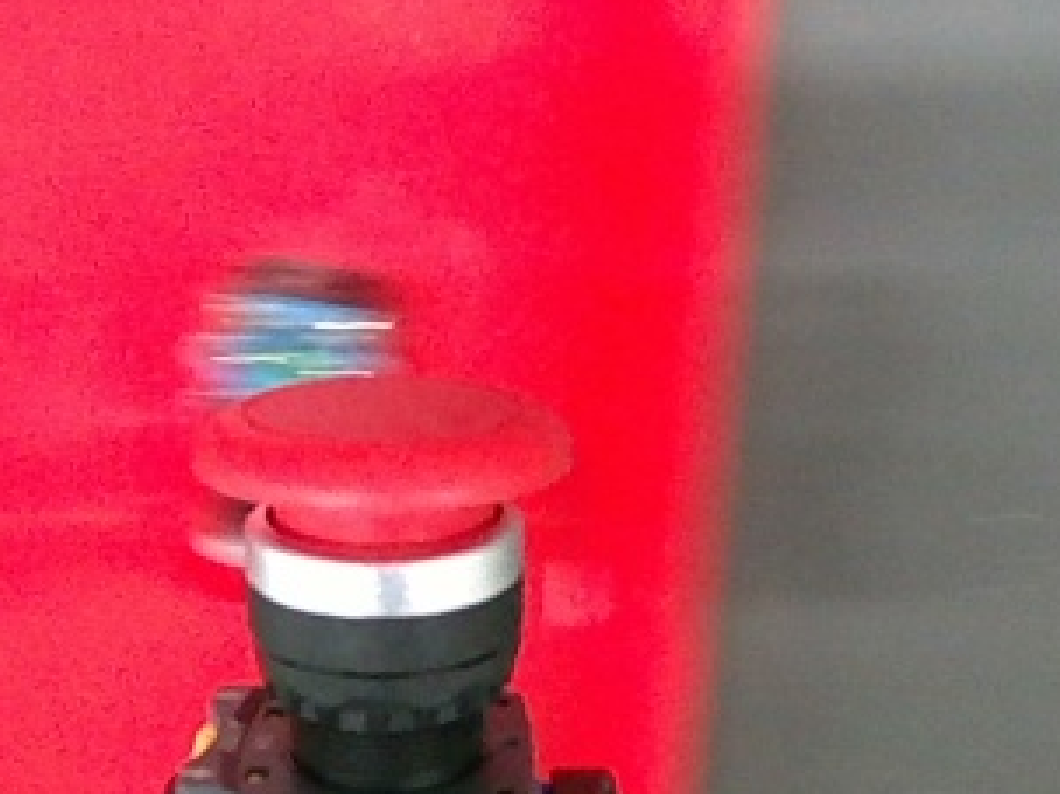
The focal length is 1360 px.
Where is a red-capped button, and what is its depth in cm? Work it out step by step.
Location: (365, 463)
Endpoints: (194, 461), (568, 461)
Span in the image = 568 - 194 = 374 px
True span ≈ 4.2 cm
Distance = focal length · true span / span in the image = 1360 · 4.2 / 374 = 15.3 cm
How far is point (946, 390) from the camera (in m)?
0.32
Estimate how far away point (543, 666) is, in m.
0.35
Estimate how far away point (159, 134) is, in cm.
29.9
